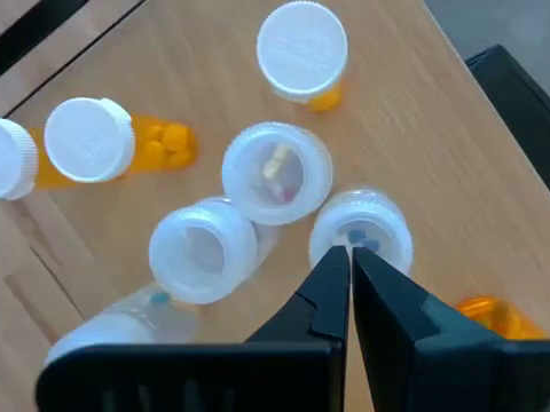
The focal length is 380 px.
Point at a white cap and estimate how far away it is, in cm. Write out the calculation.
Position in the image: (301, 39)
Edges: (261, 70), (342, 27)
Apparent span = sqrt((342 - 261)^2 + (70 - 27)^2) = 92 px
True span: about 2.7 cm
Distance = focal length * true span / apparent span = 380 * 2.7 / 92 = 11.2 cm
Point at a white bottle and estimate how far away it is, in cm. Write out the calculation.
Position in the image: (210, 250)
Edges: (171, 293), (237, 208)
Apparent span = sqrt((237 - 171)^2 + (293 - 208)^2) = 108 px
True span: about 3.5 cm
Distance = focal length * true span / apparent span = 380 * 3.5 / 108 = 12.3 cm
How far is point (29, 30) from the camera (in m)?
0.14
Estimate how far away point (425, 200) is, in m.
0.17
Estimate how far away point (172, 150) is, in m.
0.17
